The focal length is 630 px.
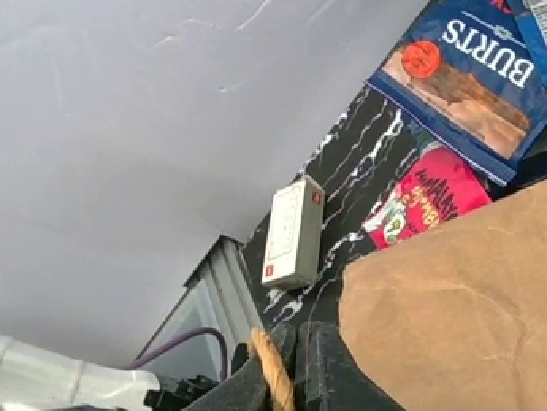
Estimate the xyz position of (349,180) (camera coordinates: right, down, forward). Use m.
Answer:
(0.084, -0.027, 0.683)

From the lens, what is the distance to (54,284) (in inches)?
32.18

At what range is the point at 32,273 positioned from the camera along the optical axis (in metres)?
0.80

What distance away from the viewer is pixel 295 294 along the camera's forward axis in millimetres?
676

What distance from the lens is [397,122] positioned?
65.6 cm

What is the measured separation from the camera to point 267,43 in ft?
2.35

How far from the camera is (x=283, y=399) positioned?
92 mm

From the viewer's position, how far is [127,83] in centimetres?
70.4

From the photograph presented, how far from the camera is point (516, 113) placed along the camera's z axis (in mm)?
436

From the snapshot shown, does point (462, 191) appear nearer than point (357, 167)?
Yes

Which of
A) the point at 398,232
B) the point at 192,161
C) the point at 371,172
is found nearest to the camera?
the point at 398,232

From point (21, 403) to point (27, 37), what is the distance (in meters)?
0.42

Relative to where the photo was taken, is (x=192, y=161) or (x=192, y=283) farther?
(x=192, y=283)

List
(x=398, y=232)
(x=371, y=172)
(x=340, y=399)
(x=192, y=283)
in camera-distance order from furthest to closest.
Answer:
(x=192, y=283), (x=371, y=172), (x=398, y=232), (x=340, y=399)

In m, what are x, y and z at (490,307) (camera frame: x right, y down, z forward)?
(0.068, 0.032, 0.188)

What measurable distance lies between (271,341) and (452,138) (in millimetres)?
370

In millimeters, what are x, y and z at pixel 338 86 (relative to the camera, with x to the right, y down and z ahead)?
(80, -142, 763)

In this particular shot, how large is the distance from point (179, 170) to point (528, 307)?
0.62 metres

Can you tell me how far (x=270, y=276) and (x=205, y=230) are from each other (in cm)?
19.1

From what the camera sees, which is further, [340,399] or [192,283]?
[192,283]

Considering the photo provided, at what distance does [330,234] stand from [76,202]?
309 millimetres

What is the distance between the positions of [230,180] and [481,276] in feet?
2.02

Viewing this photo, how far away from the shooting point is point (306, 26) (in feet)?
2.35
